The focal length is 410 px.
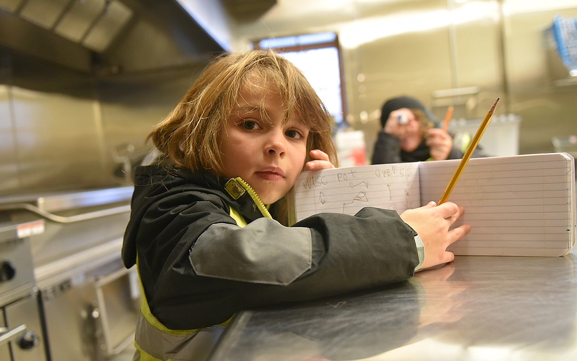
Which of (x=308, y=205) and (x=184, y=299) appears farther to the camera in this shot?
(x=308, y=205)

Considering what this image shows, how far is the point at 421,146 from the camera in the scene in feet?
6.19

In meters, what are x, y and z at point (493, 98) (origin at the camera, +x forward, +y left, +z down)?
(3.00, -1.51, -0.60)

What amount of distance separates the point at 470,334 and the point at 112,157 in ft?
8.42

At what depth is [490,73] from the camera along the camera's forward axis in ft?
9.89

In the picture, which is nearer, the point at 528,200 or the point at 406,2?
the point at 528,200

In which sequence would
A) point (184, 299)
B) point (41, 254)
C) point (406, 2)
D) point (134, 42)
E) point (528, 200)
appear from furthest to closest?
1. point (406, 2)
2. point (134, 42)
3. point (41, 254)
4. point (528, 200)
5. point (184, 299)

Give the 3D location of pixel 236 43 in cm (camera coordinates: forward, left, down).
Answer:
(331, 42, -111)

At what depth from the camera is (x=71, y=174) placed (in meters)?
2.16

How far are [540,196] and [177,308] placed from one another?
0.49 m

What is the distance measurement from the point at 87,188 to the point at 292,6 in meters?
2.13

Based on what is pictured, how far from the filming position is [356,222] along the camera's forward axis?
474 mm

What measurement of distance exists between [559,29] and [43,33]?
9.76 ft

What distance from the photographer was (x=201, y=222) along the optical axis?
1.60 feet

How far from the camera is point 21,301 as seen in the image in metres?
1.12

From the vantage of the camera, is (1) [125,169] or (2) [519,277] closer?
(2) [519,277]

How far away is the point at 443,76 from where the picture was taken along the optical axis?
3.06m

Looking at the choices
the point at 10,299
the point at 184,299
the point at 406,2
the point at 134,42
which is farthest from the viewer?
the point at 406,2

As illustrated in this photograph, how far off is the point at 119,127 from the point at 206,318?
7.79 feet

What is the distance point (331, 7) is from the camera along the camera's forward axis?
10.6ft

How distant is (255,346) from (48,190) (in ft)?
6.40

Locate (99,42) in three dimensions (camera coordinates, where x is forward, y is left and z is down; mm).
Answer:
(2273, 1052, -771)

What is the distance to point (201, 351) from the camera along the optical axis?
20.2 inches
